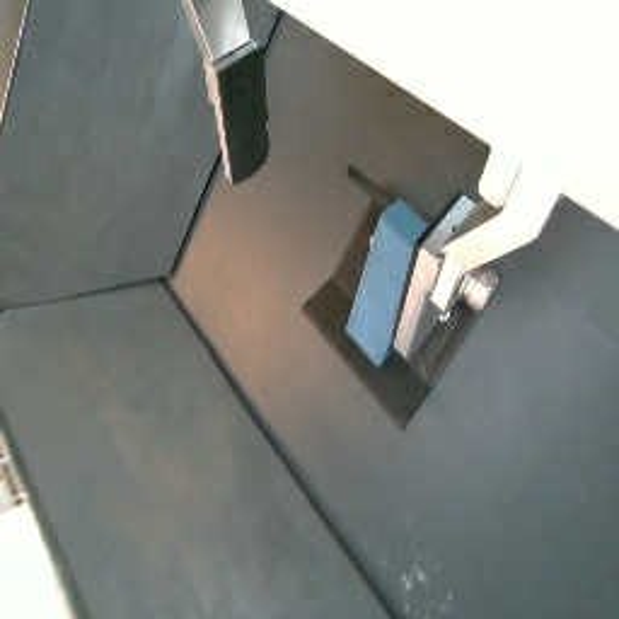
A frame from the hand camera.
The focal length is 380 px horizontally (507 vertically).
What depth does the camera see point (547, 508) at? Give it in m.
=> 0.290 m
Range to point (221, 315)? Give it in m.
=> 0.444 m
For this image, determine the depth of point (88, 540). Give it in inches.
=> 14.1 in
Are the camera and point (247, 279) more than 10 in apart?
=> yes
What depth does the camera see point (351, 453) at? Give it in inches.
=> 14.5 in
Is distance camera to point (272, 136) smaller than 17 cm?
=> no
